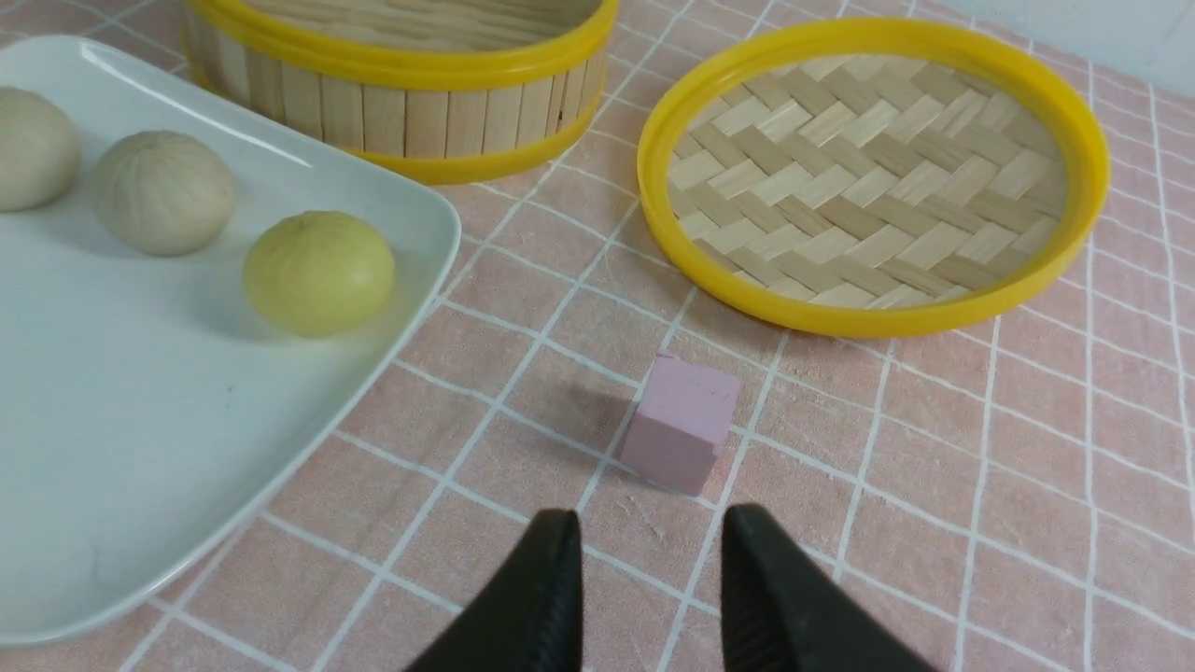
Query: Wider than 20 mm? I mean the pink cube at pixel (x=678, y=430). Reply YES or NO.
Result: YES.
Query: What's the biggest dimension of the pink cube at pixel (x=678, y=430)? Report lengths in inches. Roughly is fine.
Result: 2
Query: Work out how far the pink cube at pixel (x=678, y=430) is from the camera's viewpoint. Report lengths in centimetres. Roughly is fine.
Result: 30
